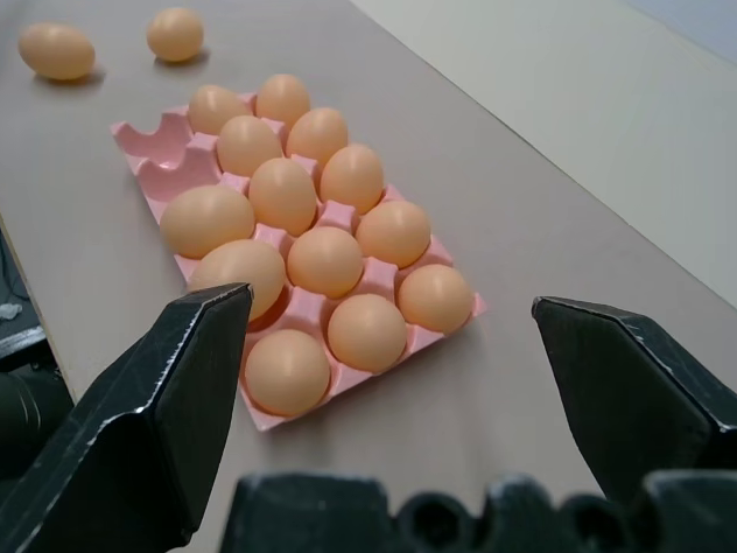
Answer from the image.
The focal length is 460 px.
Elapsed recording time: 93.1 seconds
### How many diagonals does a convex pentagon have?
A convex pentagon has five diagonals.

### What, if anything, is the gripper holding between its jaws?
Nothing; the jaws are empty.

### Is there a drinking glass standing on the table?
No, there is no drinking glass on the table.

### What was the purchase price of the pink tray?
The price of the pink tray cannot be determined from the photo.

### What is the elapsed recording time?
93.1 seconds

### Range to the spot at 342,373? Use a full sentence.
The camera is separated from the spot at 342,373 by 21.2 cm.

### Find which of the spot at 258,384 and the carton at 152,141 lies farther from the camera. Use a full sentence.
Ranking the spot at 258,384 and the carton at 152,141 by depth, the farther comes out as the carton at 152,141.

